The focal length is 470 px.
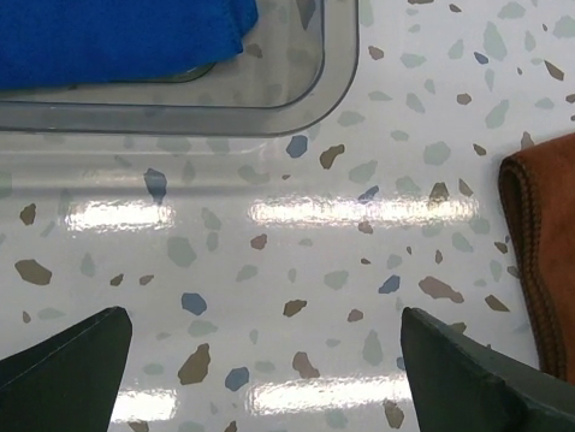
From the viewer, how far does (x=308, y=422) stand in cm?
27.4

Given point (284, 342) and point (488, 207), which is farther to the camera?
point (488, 207)

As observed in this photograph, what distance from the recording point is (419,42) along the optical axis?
12.35 inches

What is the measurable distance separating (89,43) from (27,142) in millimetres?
69

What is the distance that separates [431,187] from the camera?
30.3 centimetres

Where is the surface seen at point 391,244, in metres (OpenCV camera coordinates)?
(0.065, 0.018, 0.294)

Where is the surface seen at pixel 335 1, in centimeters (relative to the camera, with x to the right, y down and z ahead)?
(2.1, -9.6, 21.4)

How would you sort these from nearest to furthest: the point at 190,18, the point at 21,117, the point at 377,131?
the point at 21,117
the point at 190,18
the point at 377,131

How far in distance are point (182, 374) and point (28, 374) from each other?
190 millimetres

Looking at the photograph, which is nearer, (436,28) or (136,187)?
(136,187)

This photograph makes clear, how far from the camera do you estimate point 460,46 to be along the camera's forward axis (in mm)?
317

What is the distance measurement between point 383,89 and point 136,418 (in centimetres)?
25.1

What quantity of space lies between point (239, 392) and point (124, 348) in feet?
0.477

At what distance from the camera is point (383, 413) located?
0.281 meters

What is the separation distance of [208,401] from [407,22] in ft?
0.889

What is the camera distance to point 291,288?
283 millimetres

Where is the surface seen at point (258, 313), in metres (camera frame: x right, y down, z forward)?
(-0.018, 0.058, 0.279)

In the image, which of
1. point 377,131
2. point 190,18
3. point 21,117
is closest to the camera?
point 21,117

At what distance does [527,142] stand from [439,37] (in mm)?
92

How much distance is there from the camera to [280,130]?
0.203 metres

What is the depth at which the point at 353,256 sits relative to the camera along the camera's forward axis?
11.42 inches

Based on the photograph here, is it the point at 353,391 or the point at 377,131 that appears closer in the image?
the point at 353,391

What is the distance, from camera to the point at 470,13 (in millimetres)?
321
